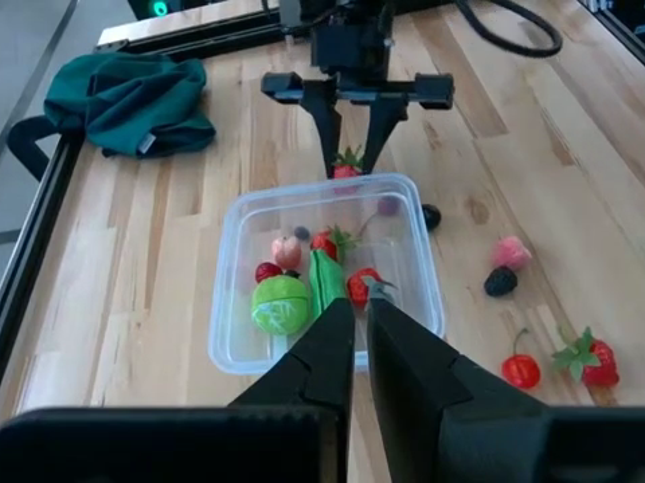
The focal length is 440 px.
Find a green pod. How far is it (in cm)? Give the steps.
Location: (325, 270)
Edges: (311, 285), (345, 282)
Span in the image = sqrt((345 - 311)**2 + (285 - 282)**2) = 34 px
True span ~ 3.0 cm
Depth = focal length * true span / span in the image = 440 * 3.0 / 34 = 38.8 cm
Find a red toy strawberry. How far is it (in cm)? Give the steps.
Location: (585, 357)
Edges: (575, 379), (608, 346)
Span in the image = sqrt((608 - 575)**2 + (379 - 346)**2) = 47 px
True span ~ 3.4 cm
Depth = focal length * true span / span in the image = 440 * 3.4 / 47 = 31.8 cm
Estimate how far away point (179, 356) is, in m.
0.39
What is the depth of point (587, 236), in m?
0.40
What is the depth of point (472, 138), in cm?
50.0
